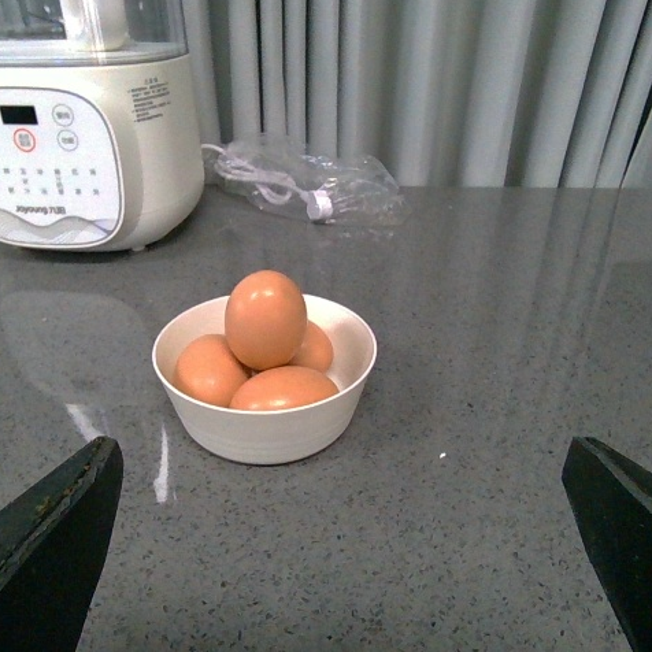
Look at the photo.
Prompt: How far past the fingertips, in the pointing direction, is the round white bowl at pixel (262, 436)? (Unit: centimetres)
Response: 12.1 centimetres.

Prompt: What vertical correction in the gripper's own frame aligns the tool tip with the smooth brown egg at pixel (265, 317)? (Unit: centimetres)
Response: Down by 5.8 centimetres.

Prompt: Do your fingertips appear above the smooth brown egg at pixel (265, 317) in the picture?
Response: No.

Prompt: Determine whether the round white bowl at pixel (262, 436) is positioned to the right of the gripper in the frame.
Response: No.

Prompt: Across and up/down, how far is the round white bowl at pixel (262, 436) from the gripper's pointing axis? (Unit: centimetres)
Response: Left by 2.1 centimetres and down by 10.1 centimetres.

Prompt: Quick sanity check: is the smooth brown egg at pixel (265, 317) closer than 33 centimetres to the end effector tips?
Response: Yes.

